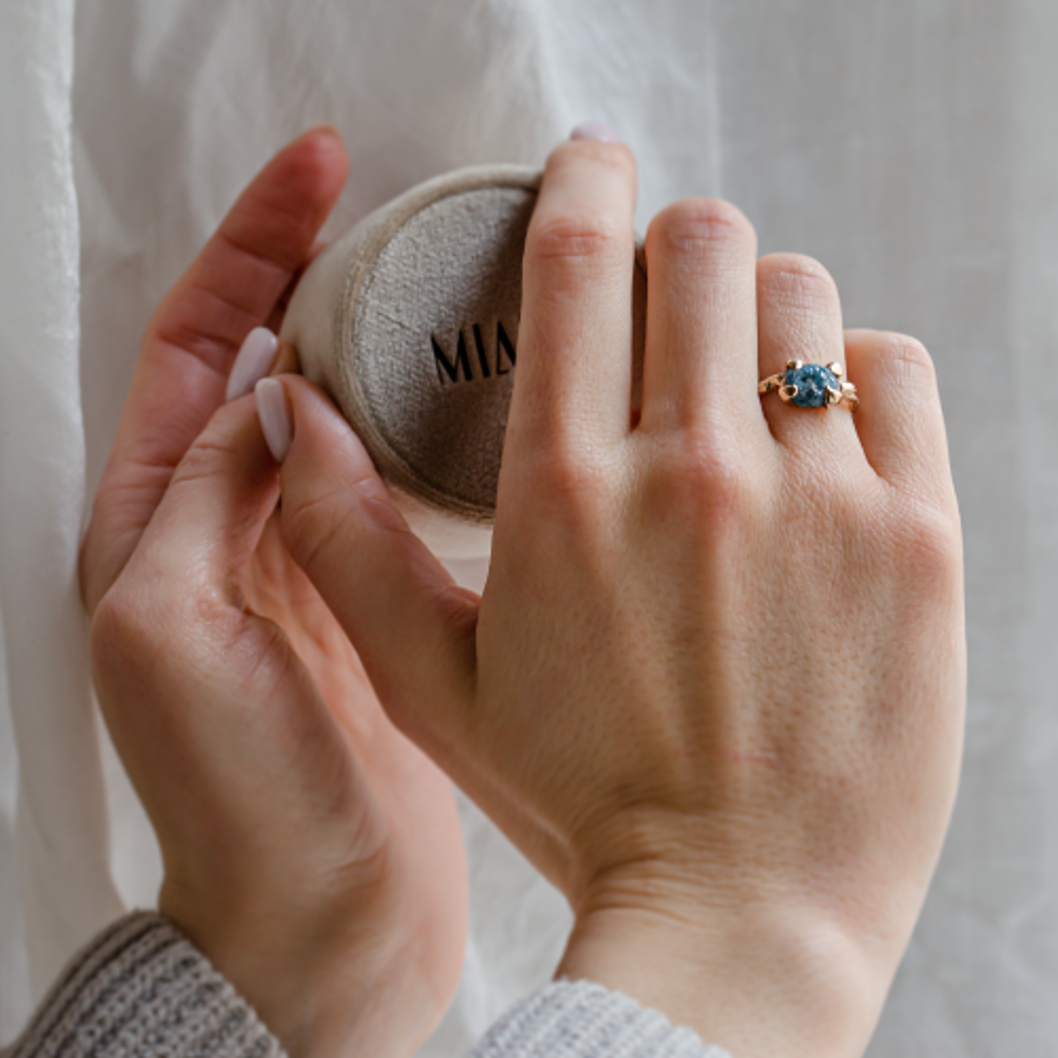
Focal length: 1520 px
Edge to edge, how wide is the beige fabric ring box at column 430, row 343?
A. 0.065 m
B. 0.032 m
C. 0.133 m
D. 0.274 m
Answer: A
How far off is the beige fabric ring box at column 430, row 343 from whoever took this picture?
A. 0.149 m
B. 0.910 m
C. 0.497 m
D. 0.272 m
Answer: D
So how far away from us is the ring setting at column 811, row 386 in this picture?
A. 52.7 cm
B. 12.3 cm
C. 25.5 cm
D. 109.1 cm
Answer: C
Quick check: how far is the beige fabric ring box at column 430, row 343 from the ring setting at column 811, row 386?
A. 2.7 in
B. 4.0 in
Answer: A
